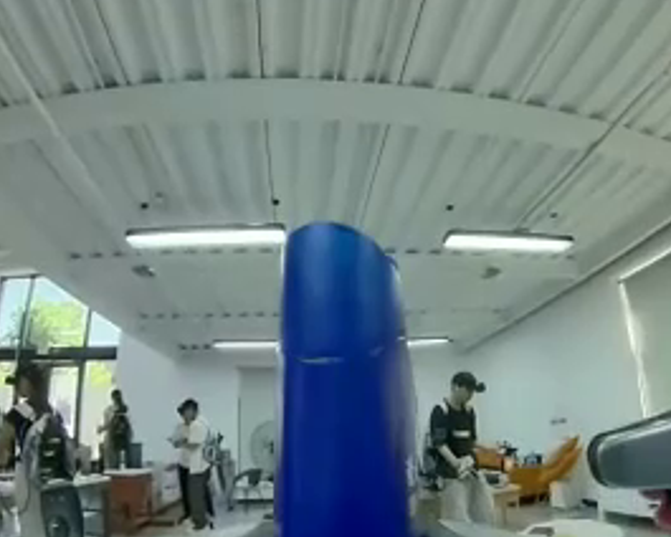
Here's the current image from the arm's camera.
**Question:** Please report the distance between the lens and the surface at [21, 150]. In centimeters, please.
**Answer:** 208.9

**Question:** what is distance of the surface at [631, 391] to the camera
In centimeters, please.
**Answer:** 324.3

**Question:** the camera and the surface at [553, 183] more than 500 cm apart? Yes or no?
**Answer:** no

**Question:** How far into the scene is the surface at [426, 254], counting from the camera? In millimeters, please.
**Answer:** 3781

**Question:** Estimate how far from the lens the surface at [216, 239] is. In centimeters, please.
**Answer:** 268.8

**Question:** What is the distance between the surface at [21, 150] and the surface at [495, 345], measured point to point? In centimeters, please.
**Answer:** 615.2

